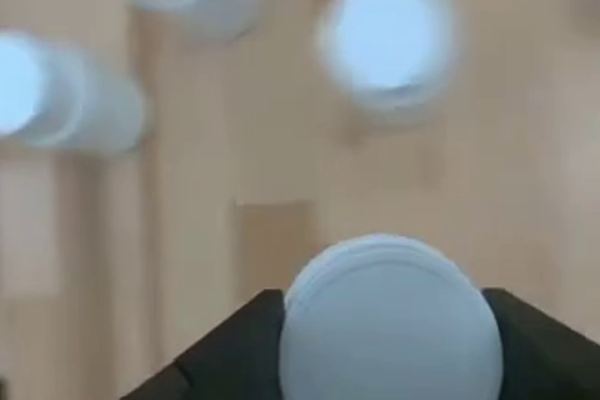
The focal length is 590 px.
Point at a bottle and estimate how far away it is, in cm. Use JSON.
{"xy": [42, 99], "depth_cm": 19.9}
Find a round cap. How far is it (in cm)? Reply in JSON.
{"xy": [390, 342], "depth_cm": 9.1}
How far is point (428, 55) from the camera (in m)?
0.172
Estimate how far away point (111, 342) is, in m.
0.270
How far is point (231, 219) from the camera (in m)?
0.258
